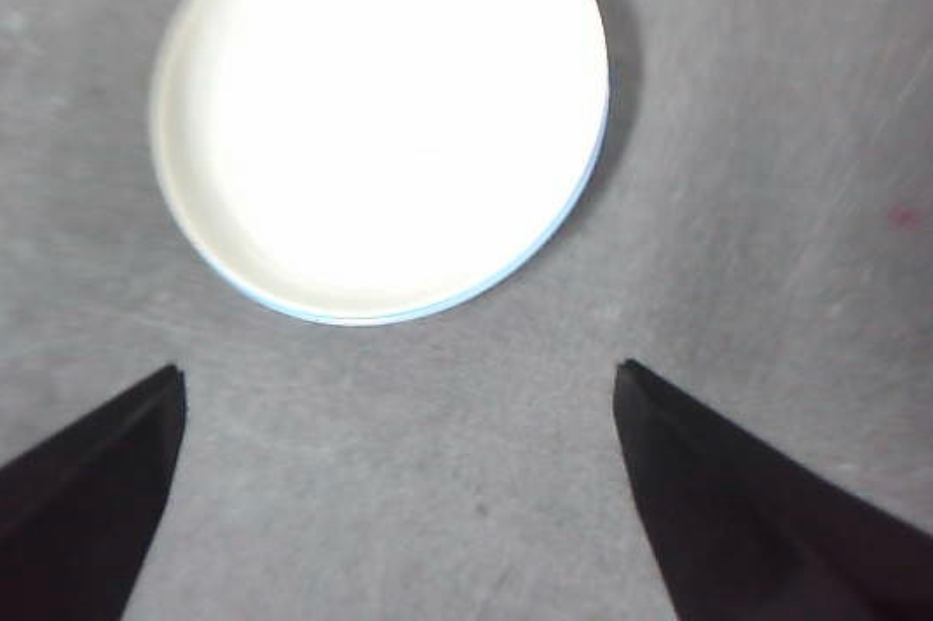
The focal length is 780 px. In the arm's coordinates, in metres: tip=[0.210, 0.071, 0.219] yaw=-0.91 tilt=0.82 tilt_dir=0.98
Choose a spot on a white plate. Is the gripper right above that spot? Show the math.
White plate: at (382, 93)
Spot straight below the gripper: (563, 474)
Error right in the picture ≈ -0.070 m
Error up in the picture ≈ 0.169 m
Picture right, in the arm's axes = (cos(yaw), sin(yaw)) = (cos(-0.91), sin(-0.91)) = (0.614, -0.790)
Picture up, in the arm's axes = (-sin(yaw), cos(yaw)) = (0.790, 0.614)
Move = error right × picture right + error up × picture up = -0.070 × (0.614, -0.790) + 0.169 × (0.790, 0.614) = (0.091, 0.159) m
Target = tip + move = (0.210, 0.071) + (0.091, 0.159) = (0.301, 0.230) m
Distance to move = √(0.091² + 0.159²) = 0.183 m
Lined up (within 0.02 m)? 0.183 ≥ 0.02, so no
